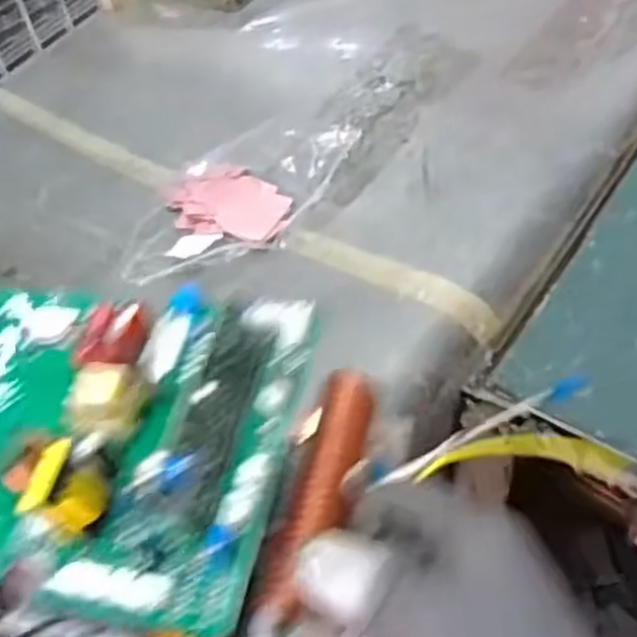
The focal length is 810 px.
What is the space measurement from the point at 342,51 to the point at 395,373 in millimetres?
395

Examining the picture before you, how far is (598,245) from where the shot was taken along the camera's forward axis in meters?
0.585

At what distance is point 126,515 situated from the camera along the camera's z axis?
0.944 ft

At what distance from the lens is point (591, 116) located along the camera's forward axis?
0.678m

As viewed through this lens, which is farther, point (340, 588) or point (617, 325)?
point (617, 325)

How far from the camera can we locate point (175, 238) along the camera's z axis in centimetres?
63.3

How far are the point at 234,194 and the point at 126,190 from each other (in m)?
0.105

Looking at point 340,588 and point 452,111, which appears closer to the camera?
point 340,588

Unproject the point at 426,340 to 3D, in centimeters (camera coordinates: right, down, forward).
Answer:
(7.2, 1.3, 54.1)

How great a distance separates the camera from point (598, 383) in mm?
501

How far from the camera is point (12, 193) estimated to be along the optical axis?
709 mm

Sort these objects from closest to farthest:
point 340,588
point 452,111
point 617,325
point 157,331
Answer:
1. point 340,588
2. point 157,331
3. point 617,325
4. point 452,111

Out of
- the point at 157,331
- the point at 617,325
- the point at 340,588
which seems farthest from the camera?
the point at 617,325

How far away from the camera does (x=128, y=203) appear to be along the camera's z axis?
67.4cm

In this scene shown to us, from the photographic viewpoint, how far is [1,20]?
813 mm

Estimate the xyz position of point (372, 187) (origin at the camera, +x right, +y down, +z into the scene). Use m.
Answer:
(0.043, -0.107, 0.643)

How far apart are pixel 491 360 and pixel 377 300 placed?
0.280 ft

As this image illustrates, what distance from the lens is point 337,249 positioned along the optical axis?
0.604m

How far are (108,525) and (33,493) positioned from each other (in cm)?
3.4

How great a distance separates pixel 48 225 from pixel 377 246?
280mm

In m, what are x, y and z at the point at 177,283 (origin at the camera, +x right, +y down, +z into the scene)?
(-0.100, -0.026, 0.567)

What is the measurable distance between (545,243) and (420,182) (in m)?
0.111
